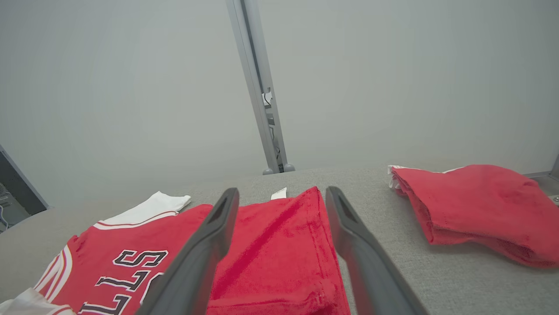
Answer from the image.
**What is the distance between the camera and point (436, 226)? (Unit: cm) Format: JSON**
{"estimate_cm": 20.6}

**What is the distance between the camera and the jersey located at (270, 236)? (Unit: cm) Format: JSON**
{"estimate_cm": 28.1}

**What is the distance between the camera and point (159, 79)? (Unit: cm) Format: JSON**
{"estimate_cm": 65.9}

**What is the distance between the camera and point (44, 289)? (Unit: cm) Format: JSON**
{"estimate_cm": 27.4}

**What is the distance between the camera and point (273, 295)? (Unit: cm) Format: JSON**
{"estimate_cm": 20.1}

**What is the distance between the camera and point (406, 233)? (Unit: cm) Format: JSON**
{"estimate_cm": 25.0}

